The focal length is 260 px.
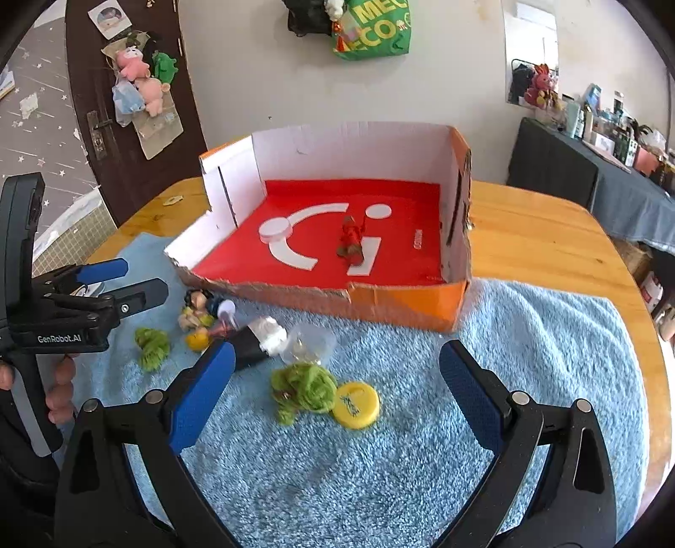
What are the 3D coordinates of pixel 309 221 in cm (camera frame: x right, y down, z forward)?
(-3.2, -6.2, 32.0)

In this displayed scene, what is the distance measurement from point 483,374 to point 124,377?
0.938 feet

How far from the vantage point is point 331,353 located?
0.581ft

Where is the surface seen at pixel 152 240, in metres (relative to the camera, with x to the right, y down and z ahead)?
(-0.300, -0.049, 0.350)

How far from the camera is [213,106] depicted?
1.21 m

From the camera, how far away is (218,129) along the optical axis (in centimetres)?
132.0

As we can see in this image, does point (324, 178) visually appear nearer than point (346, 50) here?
Yes

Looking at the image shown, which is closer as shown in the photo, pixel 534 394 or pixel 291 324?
pixel 534 394

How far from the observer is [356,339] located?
187 mm

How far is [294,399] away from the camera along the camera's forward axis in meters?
0.14

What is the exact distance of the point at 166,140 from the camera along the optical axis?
3.588ft

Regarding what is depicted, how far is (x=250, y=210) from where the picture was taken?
1.167 feet

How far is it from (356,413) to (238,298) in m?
0.15

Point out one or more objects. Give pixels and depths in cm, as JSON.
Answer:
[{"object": "black-and-white roll", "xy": [257, 339], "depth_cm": 17.5}, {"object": "flat yellow cap", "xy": [357, 405], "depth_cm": 14.0}, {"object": "fluffy blue towel", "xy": [527, 337], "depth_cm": 15.8}, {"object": "green yarn tuft", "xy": [306, 388], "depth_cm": 13.5}]

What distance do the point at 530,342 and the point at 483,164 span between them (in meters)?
1.24

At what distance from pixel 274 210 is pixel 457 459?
34.8 centimetres

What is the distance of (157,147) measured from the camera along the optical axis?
1.05 metres

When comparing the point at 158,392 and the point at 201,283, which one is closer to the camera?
the point at 158,392
